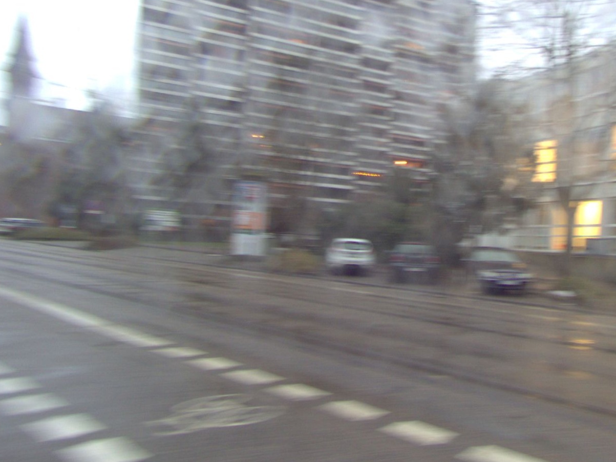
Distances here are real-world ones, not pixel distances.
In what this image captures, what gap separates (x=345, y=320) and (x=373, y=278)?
29.9ft

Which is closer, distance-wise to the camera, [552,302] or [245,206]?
[552,302]

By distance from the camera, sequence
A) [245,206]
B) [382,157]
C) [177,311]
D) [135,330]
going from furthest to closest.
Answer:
[382,157] > [245,206] > [177,311] > [135,330]

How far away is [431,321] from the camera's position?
27.3 ft

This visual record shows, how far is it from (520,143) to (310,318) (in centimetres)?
1476

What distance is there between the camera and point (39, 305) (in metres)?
9.15

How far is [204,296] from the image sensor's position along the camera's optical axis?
10.4 m

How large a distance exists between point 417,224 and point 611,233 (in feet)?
33.7

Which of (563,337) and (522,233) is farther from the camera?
(522,233)

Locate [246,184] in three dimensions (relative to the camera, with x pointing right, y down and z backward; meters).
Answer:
(-2.64, -1.97, -22.90)

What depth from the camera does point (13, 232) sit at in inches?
1773

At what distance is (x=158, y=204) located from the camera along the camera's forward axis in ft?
158

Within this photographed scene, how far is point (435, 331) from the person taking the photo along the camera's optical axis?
744cm

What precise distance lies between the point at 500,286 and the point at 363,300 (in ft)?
23.8

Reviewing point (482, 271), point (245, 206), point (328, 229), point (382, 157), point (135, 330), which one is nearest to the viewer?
point (135, 330)

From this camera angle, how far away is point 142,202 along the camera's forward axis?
193 ft

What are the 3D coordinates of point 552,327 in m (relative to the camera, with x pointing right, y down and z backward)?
(4.18, 1.58, -8.10)

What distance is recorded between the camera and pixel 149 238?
44186mm

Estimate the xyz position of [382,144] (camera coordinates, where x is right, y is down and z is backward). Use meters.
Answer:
(9.74, -10.71, -64.75)

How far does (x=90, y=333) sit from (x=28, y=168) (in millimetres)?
58501

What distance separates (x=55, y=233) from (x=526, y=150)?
128 feet

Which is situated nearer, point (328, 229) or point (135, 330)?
point (135, 330)

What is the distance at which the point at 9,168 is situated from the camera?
5731cm
